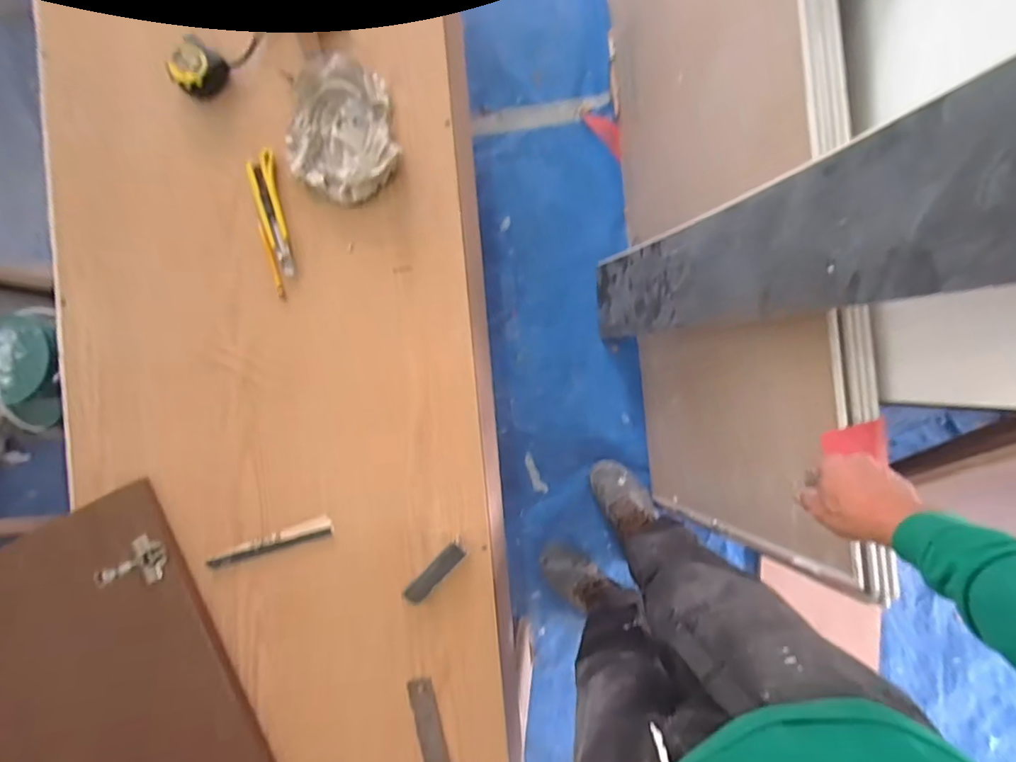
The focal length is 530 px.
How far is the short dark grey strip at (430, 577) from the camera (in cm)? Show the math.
Edge pixels: (461, 546), (407, 601)
True size ≈ 10.3 cm
Apparent size = √((461 - 407)² + (601 - 546)²) = 77 px
Depth = focal length · true size / apparent size = 530 · 10.3 / 77 = 70.9 cm
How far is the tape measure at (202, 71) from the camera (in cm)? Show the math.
Edge pixels: (172, 51), (223, 89)
True size ≈ 9.0 cm
Apparent size = √((223 - 172)² + (89 - 51)²) = 64 px
Depth = focal length · true size / apparent size = 530 · 9.0 / 64 = 74.5 cm
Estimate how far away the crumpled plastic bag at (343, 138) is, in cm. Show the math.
Edge pixels: (339, 51), (340, 205)
True size ≈ 21.0 cm
Apparent size = √((340 - 339)² + (205 - 51)²) = 154 px
Depth = focal length · true size / apparent size = 530 · 21.0 / 154 = 72.3 cm
